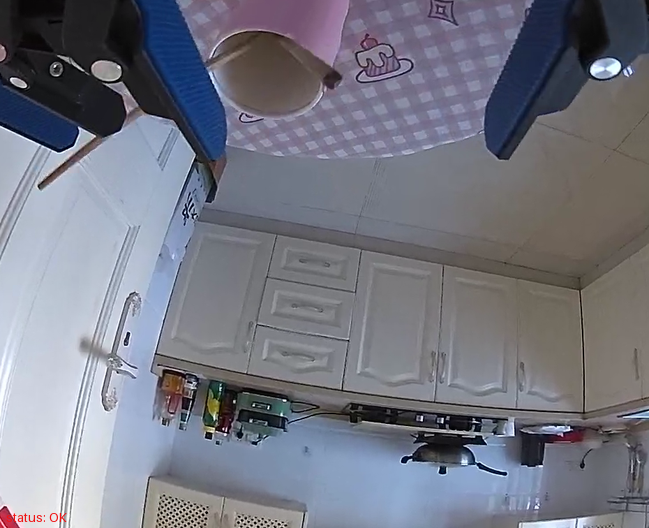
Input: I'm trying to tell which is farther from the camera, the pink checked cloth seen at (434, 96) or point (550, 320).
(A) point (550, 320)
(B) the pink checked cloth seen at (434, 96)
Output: (A)
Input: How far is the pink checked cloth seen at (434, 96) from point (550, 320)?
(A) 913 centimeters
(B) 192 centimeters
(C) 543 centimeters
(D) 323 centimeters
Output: (B)
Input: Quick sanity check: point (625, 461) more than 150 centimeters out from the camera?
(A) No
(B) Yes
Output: (B)
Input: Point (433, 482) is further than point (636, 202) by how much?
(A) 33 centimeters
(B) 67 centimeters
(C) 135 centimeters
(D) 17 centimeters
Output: (B)
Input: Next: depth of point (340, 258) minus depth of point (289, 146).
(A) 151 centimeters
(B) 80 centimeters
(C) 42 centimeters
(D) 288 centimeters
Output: (A)
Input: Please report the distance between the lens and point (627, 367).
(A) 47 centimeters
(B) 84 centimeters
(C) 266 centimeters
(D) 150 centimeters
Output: (D)
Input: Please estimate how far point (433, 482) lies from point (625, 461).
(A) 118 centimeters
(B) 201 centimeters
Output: (A)
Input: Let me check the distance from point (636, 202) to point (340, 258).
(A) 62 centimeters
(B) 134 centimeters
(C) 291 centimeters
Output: (B)
